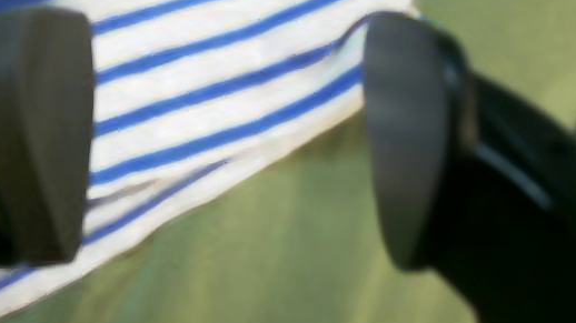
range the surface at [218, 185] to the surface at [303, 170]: 0.03 metres
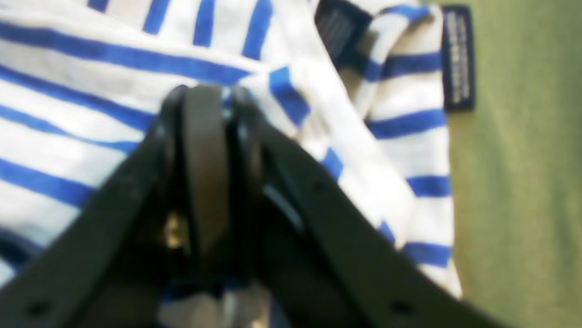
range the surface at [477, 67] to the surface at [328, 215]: 0.10 metres
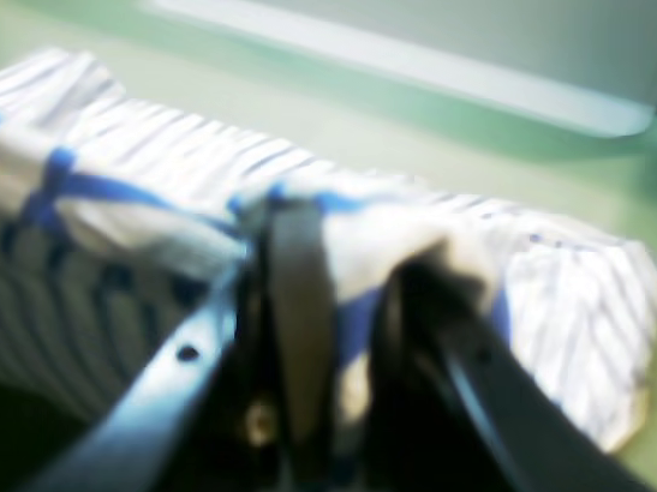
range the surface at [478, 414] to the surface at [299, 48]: 0.62 metres
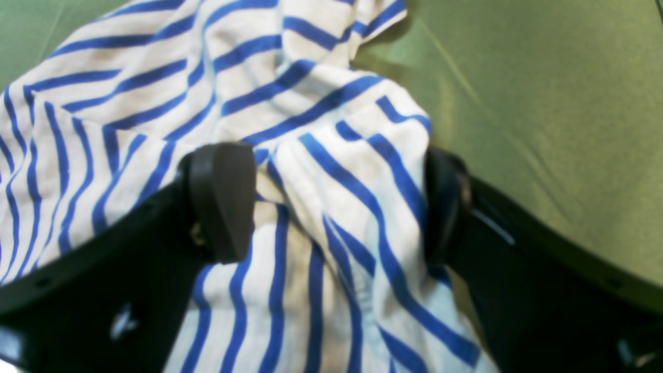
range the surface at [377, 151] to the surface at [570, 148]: 0.09 metres
